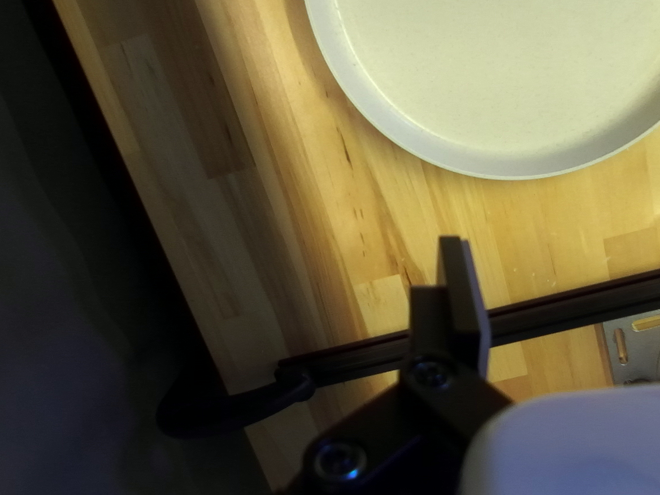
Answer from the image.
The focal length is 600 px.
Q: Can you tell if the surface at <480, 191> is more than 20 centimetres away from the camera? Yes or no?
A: yes
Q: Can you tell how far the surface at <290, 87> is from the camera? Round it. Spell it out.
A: thirty-eight centimetres
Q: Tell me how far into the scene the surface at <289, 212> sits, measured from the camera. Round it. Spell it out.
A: forty-one centimetres
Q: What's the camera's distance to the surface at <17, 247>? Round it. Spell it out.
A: forty-five centimetres
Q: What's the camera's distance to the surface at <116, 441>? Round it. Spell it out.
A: forty-seven centimetres
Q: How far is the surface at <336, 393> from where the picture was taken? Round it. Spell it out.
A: forty-five centimetres
